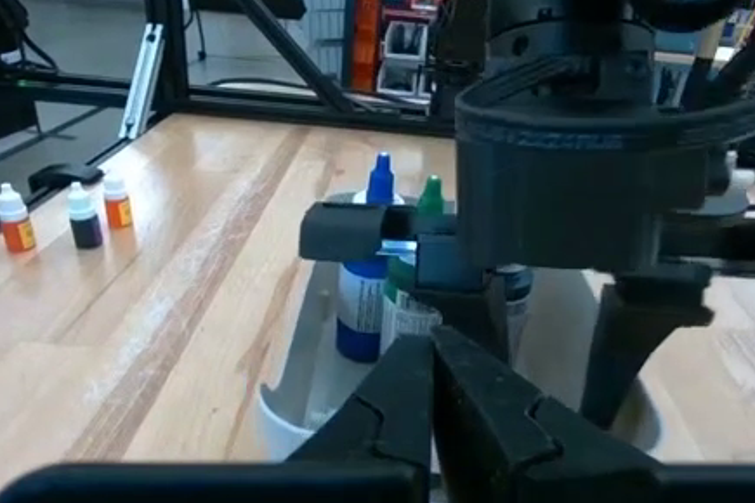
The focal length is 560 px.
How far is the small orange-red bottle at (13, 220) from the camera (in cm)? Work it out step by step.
True size ≈ 4.8 cm
Edge pixels: (4, 185), (22, 250)
Size in the image = √((22 - 4)² + (250 - 185)²) = 67 px
Distance = focal length · true size / size in the image = 560 · 4.8 / 67 = 40.1 cm
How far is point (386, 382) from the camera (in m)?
0.079
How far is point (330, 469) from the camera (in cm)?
3.5
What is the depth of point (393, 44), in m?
2.349
